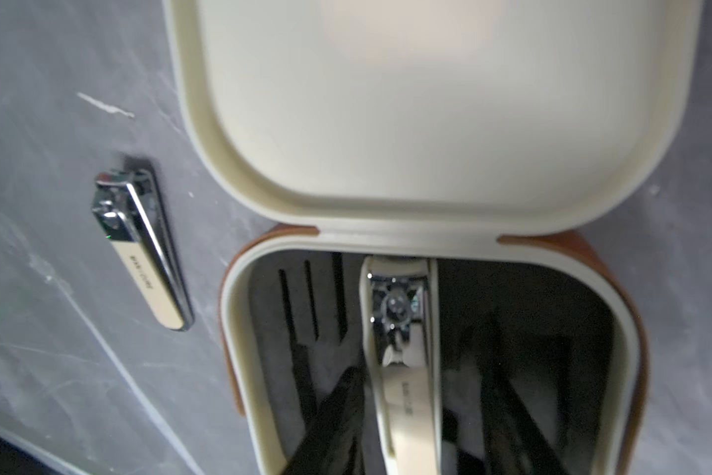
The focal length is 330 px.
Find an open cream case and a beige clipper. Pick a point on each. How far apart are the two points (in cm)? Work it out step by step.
Open cream case: at (436, 59), depth: about 7.9 cm
Beige clipper: at (411, 420), depth: about 9.8 cm
Offset in the image plane: about 9.1 cm
Depth offset = 9.8 - 7.9 = 1.9 cm
Total distance = sqrt(offset in the image plane^2 + depth offset^2) = sqrt(9.1^2 + 1.9^2) = 9.3 cm
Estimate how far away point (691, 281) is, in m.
0.09
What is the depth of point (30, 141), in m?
0.11
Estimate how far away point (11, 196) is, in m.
0.12
